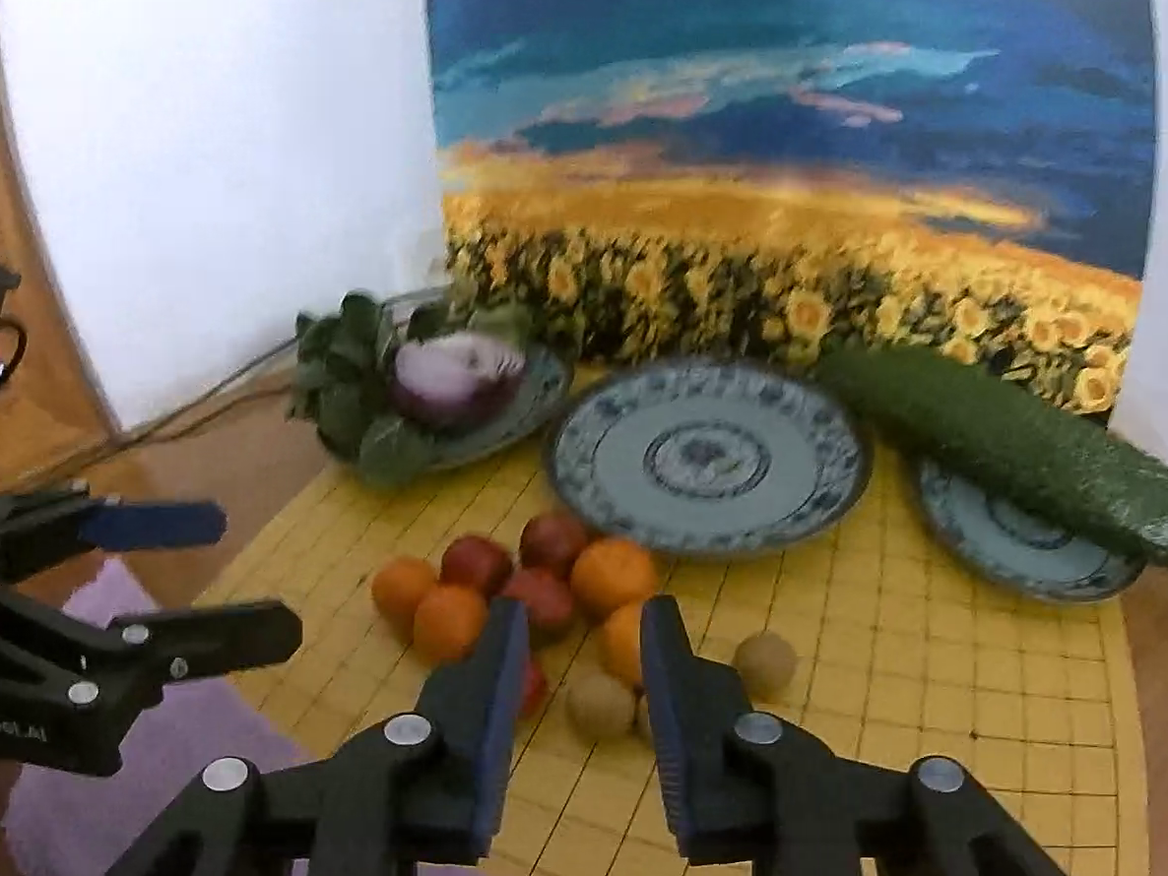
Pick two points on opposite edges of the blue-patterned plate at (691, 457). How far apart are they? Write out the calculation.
Actual span ≈ 17.0 cm
Edges: (555, 437), (867, 480)
Span in the image = √((867 - 555)² + (480 - 437)²) = 315 px
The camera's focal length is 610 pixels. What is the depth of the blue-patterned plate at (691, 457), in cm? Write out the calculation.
Distance = focal length · actual span / span in the image = 610 · 17.0 / 315 = 32.9 cm
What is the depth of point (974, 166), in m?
0.261
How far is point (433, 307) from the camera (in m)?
0.383
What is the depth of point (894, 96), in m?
0.263
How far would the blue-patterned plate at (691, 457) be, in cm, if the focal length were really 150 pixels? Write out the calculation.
Distance = focal length · actual span / span in the image = 150 · 17.0 / 315 = 8.1 cm
